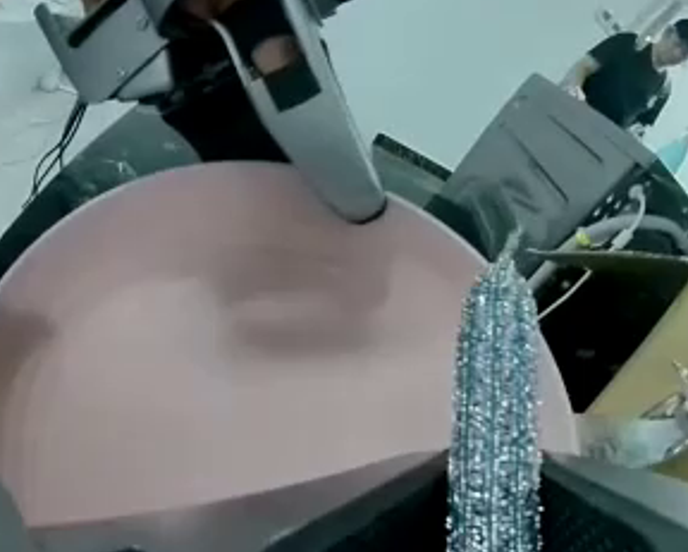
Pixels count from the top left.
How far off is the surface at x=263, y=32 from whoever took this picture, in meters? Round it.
Roughly 0.14 m.
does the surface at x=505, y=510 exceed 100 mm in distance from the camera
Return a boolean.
False
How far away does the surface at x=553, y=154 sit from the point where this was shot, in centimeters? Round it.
Roughly 62 cm from the viewpoint.
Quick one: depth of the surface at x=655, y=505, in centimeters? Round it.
Roughly 5 cm from the viewpoint.
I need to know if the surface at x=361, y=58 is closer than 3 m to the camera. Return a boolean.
True
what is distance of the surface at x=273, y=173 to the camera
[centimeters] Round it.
17 cm.
